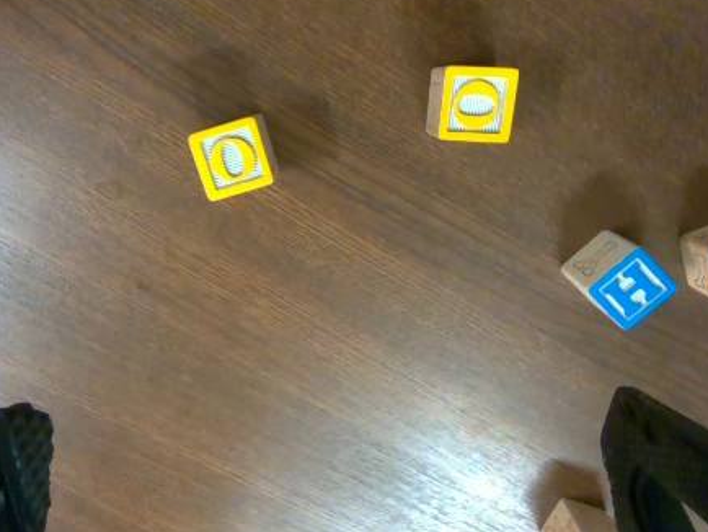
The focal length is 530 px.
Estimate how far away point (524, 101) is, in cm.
24.8
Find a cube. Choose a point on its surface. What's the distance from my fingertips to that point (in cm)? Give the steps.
Where the fingertips would meet: at (305, 431), depth ~ 9.5 cm
Cube: at (615, 274), depth ~ 23.8 cm
Forward = object depth - fingertip depth = 23.8 - 9.5 = 14.3 cm
Right of the fingertips ~ 13.9 cm
Down from the fingertips ~ -2.0 cm
Straight-line distance = sqrt(forward**2 + right**2 + down**2) = sqrt(14.3**2 + 13.9**2 + (-2.0)**2) = 20.0 cm
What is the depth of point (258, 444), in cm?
30.7
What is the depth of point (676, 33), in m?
0.238
